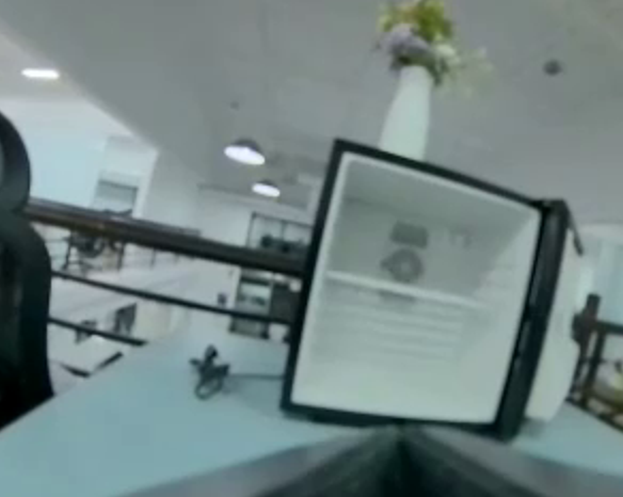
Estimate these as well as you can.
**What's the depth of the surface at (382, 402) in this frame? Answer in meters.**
0.507 meters

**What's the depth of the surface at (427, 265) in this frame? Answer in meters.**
0.691 meters

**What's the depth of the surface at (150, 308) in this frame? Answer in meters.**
4.645 meters

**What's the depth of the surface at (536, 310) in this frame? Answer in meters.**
0.452 meters

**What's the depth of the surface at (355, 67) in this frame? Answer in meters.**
3.458 meters

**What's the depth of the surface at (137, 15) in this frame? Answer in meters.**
2.965 meters

